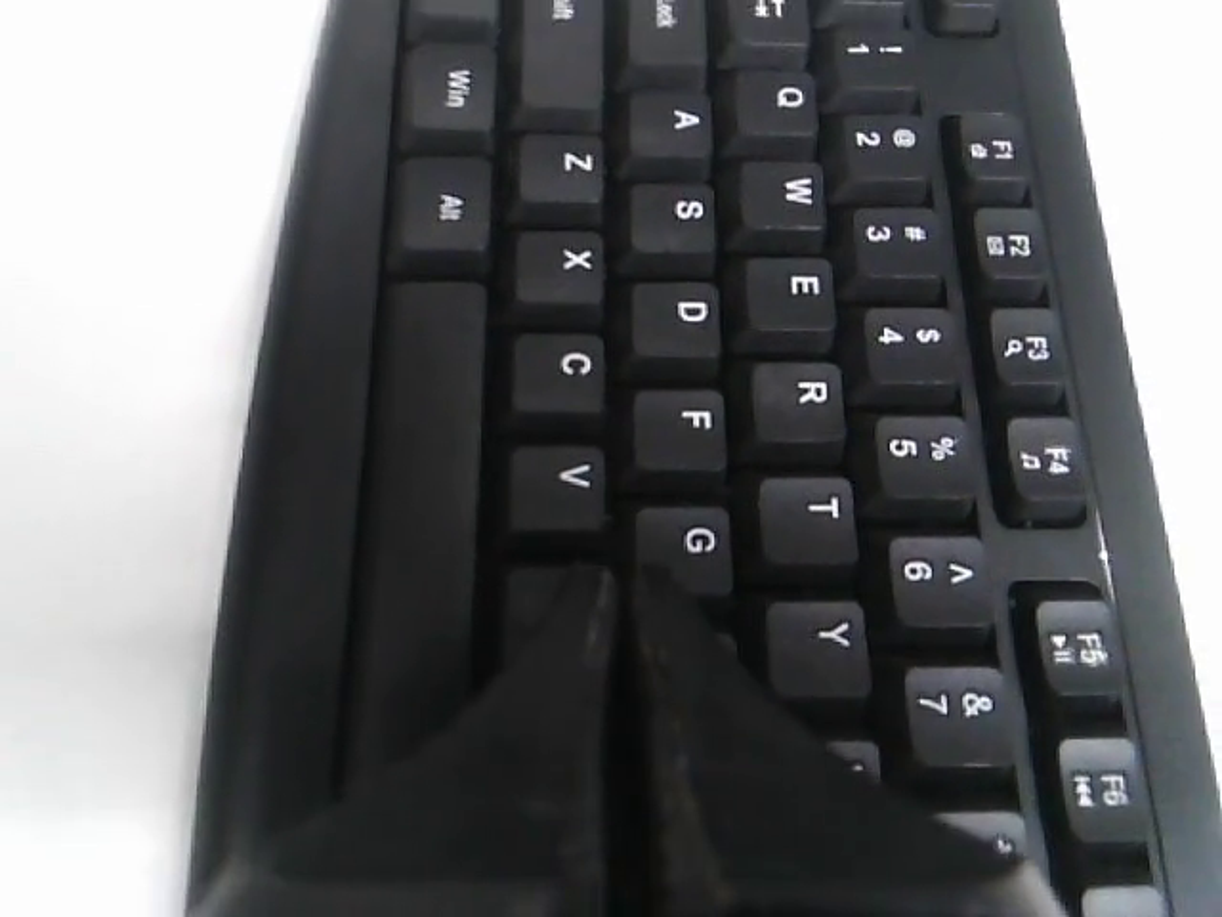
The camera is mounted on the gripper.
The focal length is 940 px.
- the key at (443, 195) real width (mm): 16
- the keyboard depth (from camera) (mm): 158
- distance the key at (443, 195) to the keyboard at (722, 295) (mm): 50
